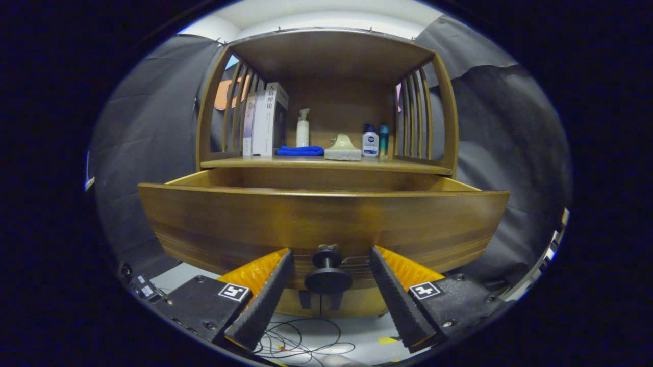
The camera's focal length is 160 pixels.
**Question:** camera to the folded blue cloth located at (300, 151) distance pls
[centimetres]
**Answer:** 46.8 cm

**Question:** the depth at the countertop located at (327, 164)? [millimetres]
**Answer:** 279 mm

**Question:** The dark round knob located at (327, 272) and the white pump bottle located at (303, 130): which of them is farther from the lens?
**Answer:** The white pump bottle

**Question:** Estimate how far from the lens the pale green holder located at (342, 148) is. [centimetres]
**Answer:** 30.9 cm

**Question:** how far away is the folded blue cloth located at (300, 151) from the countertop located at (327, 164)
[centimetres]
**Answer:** 21.9 cm

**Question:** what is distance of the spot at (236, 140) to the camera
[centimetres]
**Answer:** 42.2 cm

